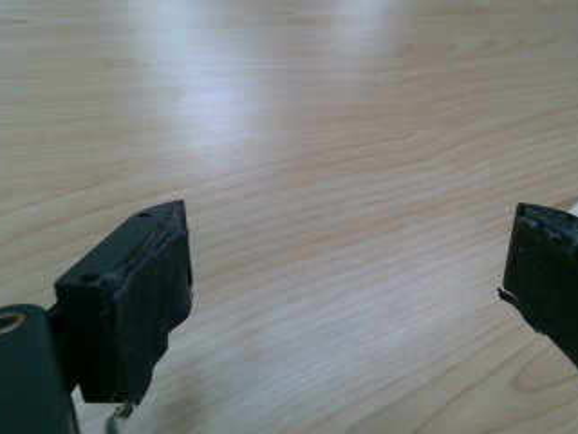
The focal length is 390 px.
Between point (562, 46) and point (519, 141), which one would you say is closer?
point (519, 141)

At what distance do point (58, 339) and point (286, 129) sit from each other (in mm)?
156

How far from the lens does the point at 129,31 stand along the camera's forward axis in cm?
24.6

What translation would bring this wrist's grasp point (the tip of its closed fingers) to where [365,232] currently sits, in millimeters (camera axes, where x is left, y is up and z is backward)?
(-17, 1, -53)

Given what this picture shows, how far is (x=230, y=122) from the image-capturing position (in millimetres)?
202

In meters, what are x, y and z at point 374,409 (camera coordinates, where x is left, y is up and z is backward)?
(-0.027, -0.060, -0.120)

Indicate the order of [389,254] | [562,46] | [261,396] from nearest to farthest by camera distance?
[261,396] < [389,254] < [562,46]

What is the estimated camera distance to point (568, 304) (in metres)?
0.074

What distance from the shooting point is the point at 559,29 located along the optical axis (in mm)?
376

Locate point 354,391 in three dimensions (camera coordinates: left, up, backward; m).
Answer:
(-0.021, -0.055, -0.122)

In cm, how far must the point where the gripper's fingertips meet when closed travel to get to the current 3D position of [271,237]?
5.0

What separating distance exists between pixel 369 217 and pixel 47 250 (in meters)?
0.124

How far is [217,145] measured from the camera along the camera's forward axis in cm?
18.9

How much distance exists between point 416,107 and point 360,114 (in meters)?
0.041

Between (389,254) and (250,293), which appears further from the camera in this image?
(389,254)

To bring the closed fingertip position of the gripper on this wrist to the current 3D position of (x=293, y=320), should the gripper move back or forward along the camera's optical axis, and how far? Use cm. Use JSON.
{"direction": "forward", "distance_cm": 2.2}

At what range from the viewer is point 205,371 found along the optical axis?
12.1 cm

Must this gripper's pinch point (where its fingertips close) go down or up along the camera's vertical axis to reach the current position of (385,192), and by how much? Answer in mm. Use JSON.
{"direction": "up", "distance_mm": 19}

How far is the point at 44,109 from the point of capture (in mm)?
188

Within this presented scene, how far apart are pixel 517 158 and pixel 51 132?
0.240 m

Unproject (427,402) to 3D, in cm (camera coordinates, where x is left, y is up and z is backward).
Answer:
(-4.4, -5.9, -12.3)

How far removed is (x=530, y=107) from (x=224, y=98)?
0.677 feet

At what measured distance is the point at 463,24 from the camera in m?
0.343

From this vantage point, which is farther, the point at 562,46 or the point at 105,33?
the point at 562,46

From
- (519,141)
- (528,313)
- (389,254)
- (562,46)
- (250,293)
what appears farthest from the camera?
(562,46)

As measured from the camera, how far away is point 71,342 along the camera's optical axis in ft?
0.221
